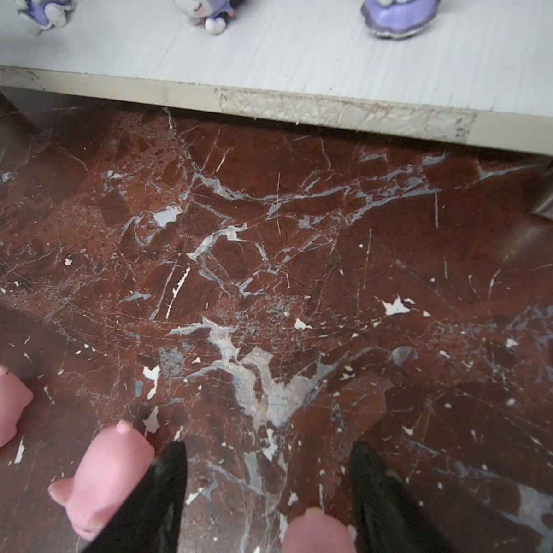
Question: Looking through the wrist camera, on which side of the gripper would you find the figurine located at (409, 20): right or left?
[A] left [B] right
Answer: [B] right

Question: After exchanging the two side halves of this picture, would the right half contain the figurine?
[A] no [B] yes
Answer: [A] no

